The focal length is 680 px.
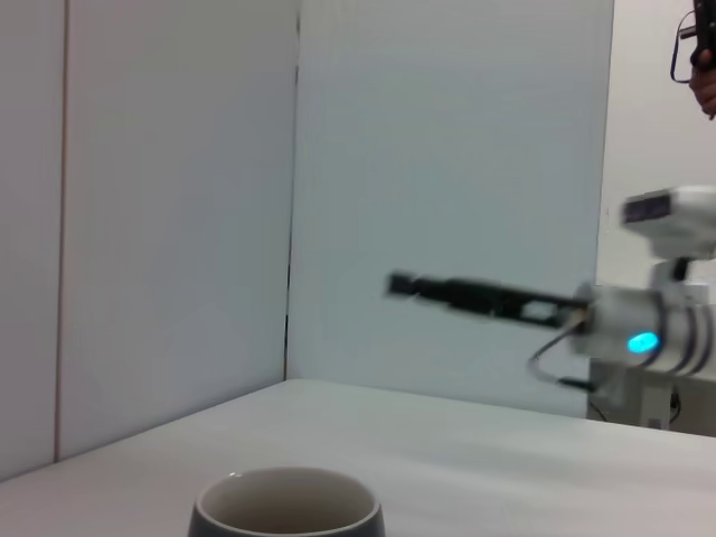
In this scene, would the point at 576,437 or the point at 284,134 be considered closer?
the point at 576,437

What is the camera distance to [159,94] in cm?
67.1

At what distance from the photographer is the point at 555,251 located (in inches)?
32.41

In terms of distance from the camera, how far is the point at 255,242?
0.863 metres

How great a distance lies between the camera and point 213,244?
2.535 feet

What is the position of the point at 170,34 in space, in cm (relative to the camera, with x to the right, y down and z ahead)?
(-17.9, -23.6, 68.3)

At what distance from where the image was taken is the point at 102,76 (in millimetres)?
600

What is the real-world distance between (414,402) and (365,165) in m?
0.319

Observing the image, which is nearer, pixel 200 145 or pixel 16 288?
pixel 16 288

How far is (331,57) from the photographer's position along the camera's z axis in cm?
92.8

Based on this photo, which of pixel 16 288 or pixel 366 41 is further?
pixel 366 41

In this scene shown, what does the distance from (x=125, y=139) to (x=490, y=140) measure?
43.9cm

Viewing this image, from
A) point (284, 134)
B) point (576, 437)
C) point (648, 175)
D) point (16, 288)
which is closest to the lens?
point (16, 288)

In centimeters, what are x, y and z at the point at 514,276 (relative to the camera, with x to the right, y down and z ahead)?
(20.2, 0.7, 84.3)

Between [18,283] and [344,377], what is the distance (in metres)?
0.498

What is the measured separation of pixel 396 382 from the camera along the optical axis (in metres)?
0.910

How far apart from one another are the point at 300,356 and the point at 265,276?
137 millimetres

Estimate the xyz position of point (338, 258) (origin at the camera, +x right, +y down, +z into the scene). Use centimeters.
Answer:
(-1.7, -1.7, 93.5)

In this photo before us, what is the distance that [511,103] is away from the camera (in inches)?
32.94

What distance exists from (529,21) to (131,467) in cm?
66.1

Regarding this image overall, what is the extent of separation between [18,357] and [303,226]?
480 millimetres

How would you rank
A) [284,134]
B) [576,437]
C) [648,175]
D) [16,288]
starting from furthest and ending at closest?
[648,175] > [284,134] > [576,437] > [16,288]

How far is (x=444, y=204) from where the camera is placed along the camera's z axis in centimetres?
87.4
